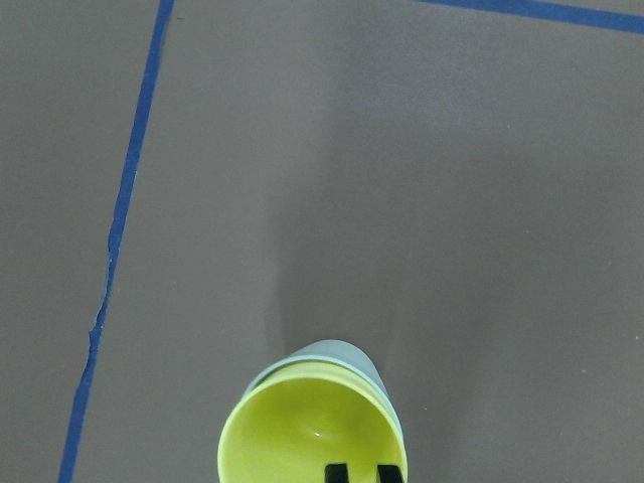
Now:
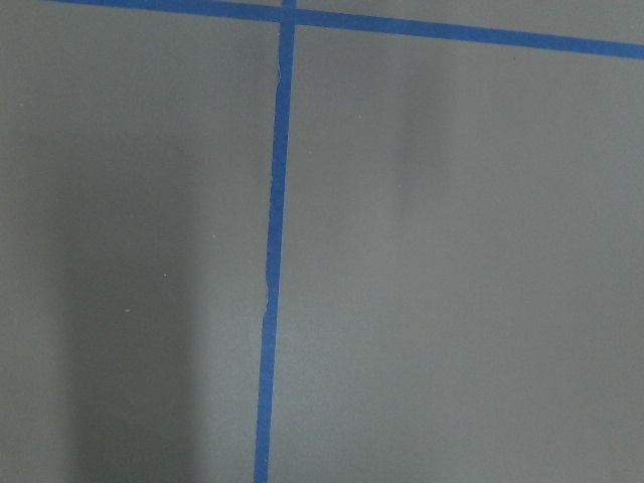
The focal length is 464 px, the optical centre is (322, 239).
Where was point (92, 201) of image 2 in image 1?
[566, 240]
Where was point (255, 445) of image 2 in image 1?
out of view
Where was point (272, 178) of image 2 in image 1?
out of view
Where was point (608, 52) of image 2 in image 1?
out of view
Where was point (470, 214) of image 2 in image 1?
out of view
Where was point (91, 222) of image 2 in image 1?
[560, 263]
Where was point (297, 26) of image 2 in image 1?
out of view
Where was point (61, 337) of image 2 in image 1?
[501, 386]
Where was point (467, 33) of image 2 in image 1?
out of view
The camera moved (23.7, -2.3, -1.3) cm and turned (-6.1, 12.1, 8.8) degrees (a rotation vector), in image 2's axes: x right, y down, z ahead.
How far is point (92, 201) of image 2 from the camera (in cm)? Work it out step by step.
Same point in image 1: (566, 240)
Lens distortion: small
Without the rotation = (566, 240) rotated by (6.1, -12.1, -8.8) degrees = (448, 165)
Parallax in x = 448 - 92 = 356 px
Pixels from centre = 448 - 322 = 126 px
Depth = (focal length * move right - pixels from centre * move ahead) / parallax = (464 * 23.7 - 126 * (-1.3)) / 356 = (10996.8 - (-163.8)) / 356 = 11160.6 / 356 = 31.4 cm
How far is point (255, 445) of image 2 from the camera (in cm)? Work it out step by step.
Same point in image 1: out of view, so can't triangulate
Estimated depth: about 34.2 cm
